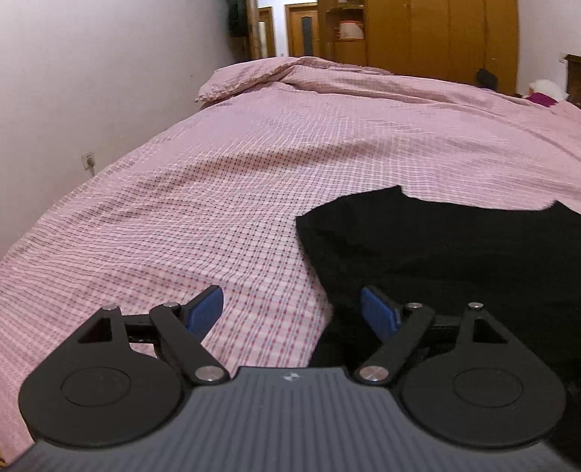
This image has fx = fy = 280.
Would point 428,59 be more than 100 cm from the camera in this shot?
Yes
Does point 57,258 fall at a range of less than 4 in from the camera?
No
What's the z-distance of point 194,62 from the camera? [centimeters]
192.5 cm
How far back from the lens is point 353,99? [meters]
0.748 m
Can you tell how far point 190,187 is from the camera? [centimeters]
35.8 cm
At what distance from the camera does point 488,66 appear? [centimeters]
186.4 cm
